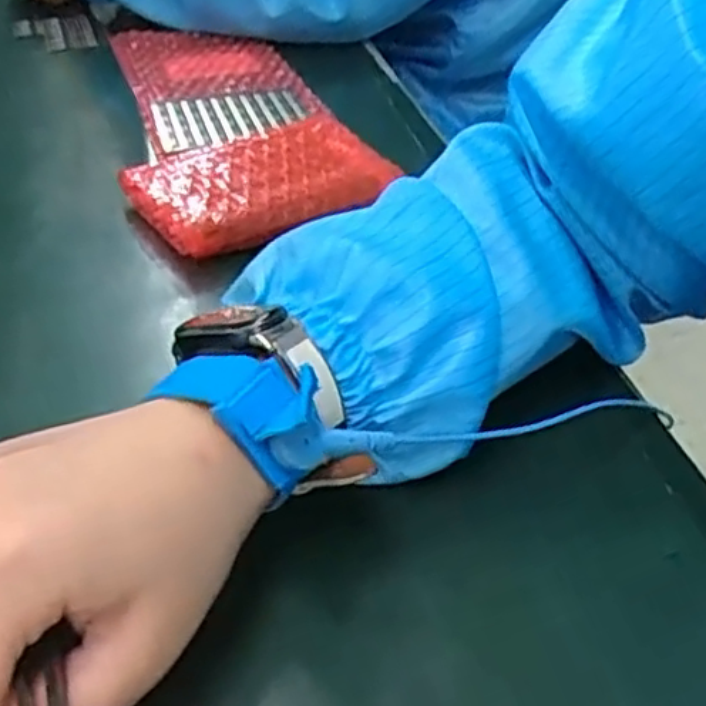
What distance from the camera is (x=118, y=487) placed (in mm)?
225

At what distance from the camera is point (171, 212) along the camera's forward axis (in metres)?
0.429

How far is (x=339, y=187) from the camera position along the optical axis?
452 mm

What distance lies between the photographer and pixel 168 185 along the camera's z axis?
0.447 meters

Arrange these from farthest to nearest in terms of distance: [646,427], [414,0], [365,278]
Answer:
[414,0]
[646,427]
[365,278]

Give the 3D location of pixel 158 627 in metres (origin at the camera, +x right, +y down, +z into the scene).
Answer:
(-0.048, 0.067, 0.214)

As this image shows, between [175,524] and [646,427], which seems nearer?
[175,524]

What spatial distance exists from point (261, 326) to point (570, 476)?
11.7cm

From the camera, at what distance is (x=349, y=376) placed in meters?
0.268

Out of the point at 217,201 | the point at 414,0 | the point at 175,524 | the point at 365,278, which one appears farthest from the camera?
the point at 414,0

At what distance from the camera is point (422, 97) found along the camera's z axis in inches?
32.09

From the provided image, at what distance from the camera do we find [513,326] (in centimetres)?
29.5

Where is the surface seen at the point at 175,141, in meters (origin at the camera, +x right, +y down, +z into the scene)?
(-0.111, -0.133, 0.540)

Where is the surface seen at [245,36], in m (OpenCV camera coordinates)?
(-0.088, -0.261, 0.706)

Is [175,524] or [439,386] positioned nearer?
[175,524]

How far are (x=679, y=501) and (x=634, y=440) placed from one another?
25 millimetres

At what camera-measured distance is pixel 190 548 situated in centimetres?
22.1

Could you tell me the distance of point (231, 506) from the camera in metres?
0.232

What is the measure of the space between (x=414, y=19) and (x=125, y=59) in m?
0.253

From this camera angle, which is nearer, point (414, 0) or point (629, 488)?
point (629, 488)

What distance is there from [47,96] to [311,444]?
44.8 centimetres

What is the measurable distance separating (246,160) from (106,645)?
12.24 inches

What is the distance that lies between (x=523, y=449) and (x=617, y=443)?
35 mm
